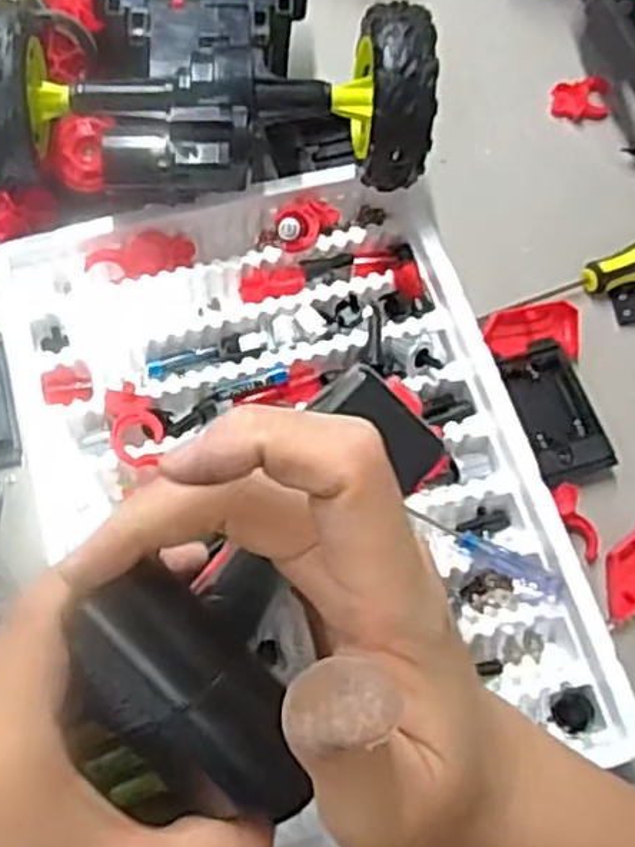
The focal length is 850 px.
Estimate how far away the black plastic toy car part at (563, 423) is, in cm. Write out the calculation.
Edge pixels: (531, 345), (587, 484)
Physical span ≈ 8.5 cm
Apparent span = √((587 - 531)² + (484 - 345)²) = 150 px
Distance from the camera = focal length · physical span / apparent span = 850 · 8.5 / 150 = 48.2 cm
